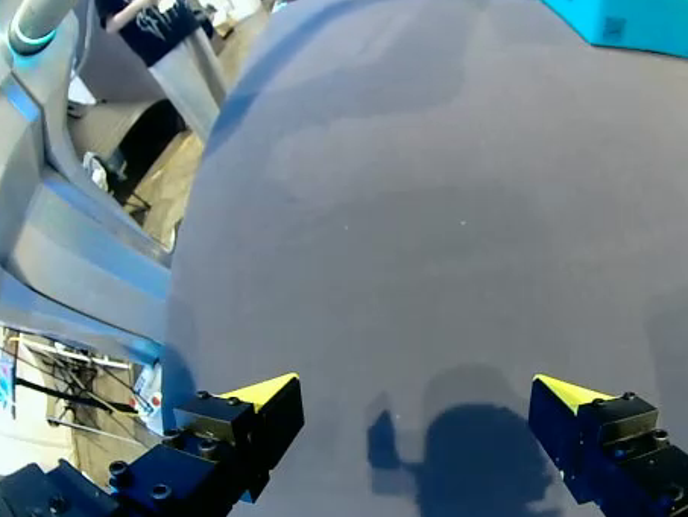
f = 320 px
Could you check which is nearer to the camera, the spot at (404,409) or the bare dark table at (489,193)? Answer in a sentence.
The spot at (404,409) is in front.
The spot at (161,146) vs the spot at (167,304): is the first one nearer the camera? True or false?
False.
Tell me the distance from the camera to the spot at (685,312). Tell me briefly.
Close to 15.0 centimetres.
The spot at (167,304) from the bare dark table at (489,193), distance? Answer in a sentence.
They're about 39.0 centimetres apart.
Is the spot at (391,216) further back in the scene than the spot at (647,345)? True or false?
True.
